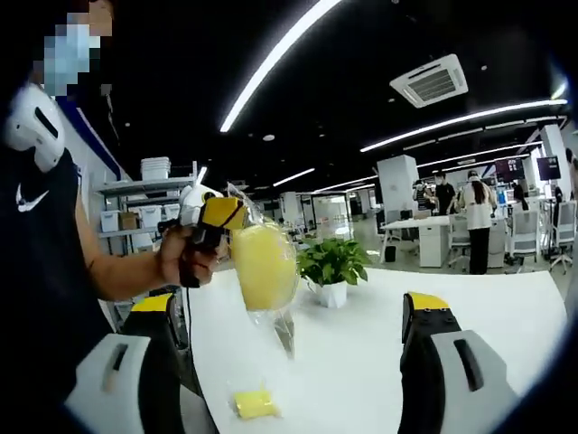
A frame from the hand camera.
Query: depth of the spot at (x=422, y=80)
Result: roughly 1.296 m
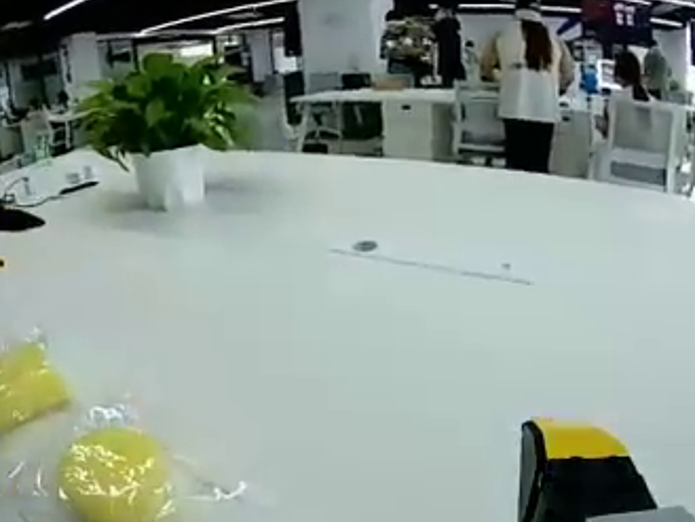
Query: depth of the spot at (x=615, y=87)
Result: roughly 2.615 m
